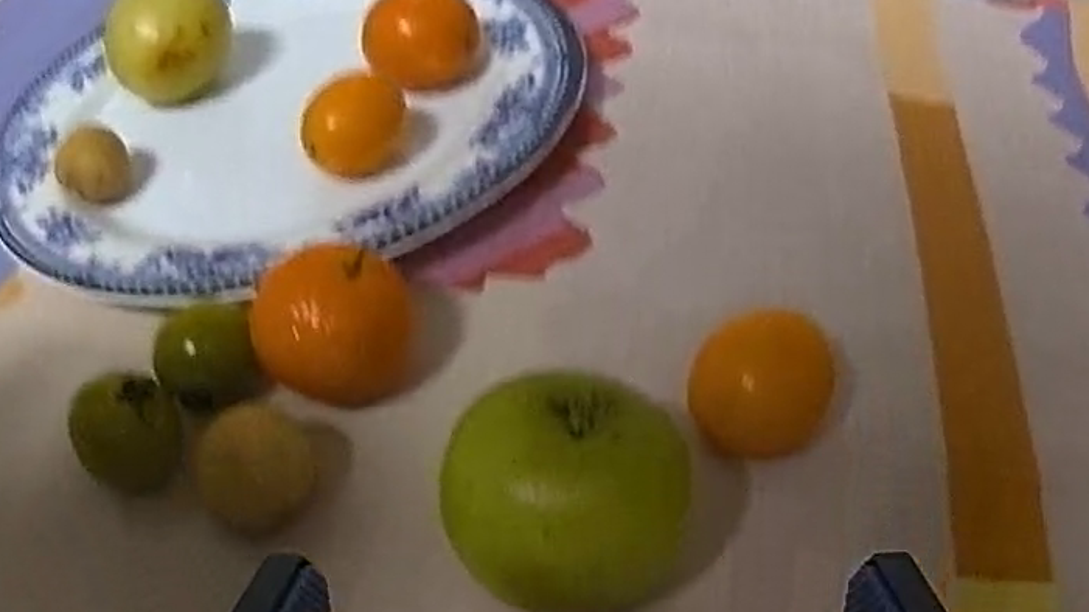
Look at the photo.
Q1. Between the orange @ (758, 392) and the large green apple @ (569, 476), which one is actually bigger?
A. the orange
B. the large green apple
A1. B

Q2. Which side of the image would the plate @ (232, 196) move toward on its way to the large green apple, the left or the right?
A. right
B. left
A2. A

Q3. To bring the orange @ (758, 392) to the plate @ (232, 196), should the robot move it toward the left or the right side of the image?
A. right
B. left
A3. B

